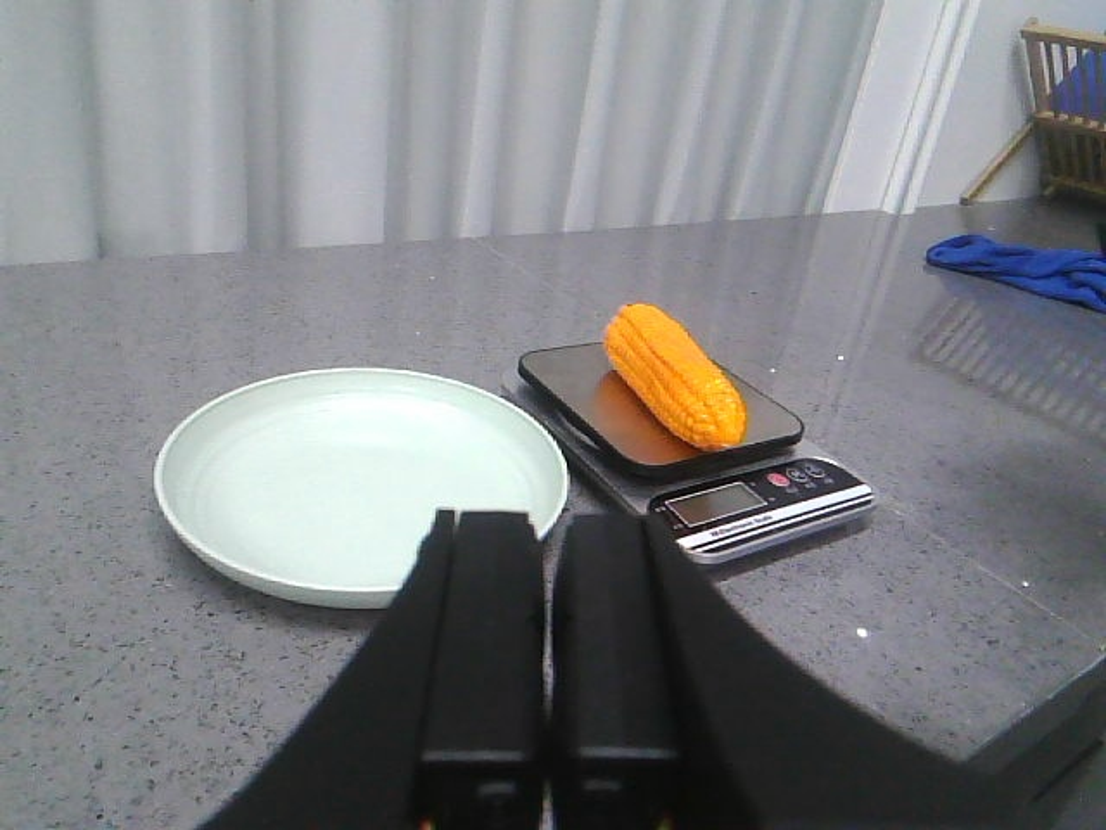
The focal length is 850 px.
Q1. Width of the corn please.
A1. Around 4.4cm

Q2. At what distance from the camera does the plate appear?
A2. Around 43.7cm

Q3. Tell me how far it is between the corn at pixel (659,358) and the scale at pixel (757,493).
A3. Around 9.4cm

